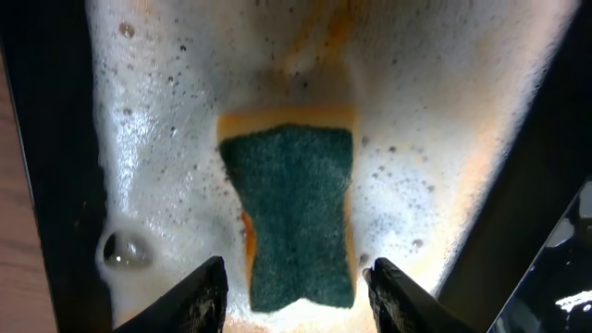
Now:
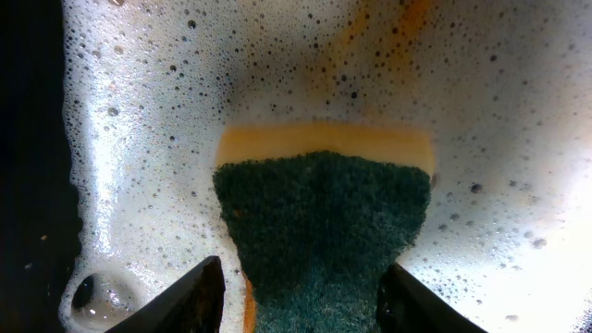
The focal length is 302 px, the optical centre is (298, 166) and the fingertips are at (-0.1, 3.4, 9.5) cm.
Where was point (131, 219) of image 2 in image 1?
[143, 190]
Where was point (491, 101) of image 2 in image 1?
[395, 90]
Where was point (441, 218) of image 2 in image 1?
[373, 168]
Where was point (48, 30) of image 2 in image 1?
[82, 58]
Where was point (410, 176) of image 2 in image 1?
[338, 133]
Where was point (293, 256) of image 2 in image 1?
[276, 196]
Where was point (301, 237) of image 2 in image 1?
[279, 182]
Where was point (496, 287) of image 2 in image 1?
[406, 221]
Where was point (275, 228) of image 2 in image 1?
[261, 177]
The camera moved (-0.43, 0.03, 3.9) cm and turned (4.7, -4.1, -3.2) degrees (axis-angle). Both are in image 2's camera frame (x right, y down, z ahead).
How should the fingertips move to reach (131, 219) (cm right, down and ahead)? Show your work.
Same point in image 1: (143, 190)
Lens distortion: small
Corrected for the turn = (143, 190) rotated by (-4.7, 4.1, 3.2) degrees = (166, 206)
Shift in x = 166 − 131 = 35 px
Pixels from centre = 166 − 298 = -132 px
Depth = (focal length × move right − pixels from centre × move ahead) ÷ shift = (302 × (-0.43) − (-132) × 3.9) ÷ 35 = (-129.86 − (-514.8)) ÷ 35 = 384.94 ÷ 35 = 11.0 cm
Right of the camera = (x − centre x) × depth ÷ focal length = (131 − 298) × 11.0 ÷ 302 = -6.1 cm
Down from the camera = (y − centre y) × depth ÷ focal length = (219 − 166) × 11.0 ÷ 302 = 1.9 cm
From the fingertips = (right, down, depth) − fingertips = (-6.1, 1.9, 11.0) − (-0.1, 3.4, 9.5) = (-6.0, -1.5, 1.5) cm
If I closed now, would that point be between the fingertips? no
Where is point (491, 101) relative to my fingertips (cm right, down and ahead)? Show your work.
Same point in image 1: (395, 90)
Lens distortion: small
Corrected for the turn = (395, 90) rotated by (-4.7, 4.1, 3.2) degrees = (421, 120)
Shift in x = 421 − 491 = -70 px
Pixels from centre = 421 − 298 = 123 px
Depth = (focal length × move right − pixels from centre × move ahead) ÷ shift = (302 × (-0.43) − 123 × 3.9) ÷ (-70) = (-129.86 − 479.7) ÷ (-70) = -609.56 ÷ (-70) = 8.7 cm
Right of the camera = (x − centre x) × depth ÷ focal length = (491 − 298) × 8.7 ÷ 302 = 5.6 cm
Down from the camera = (y − centre y) × depth ÷ focal length = (101 − 166) × 8.7 ÷ 302 = -1.9 cm
From the fingertips = (right, down, depth) − fingertips = (5.6, -1.9, 8.7) − (-0.1, 3.4, 9.5) = (5.7, -5.3, -0.8) cm
If I closed now, would that point be between the fingertips? no
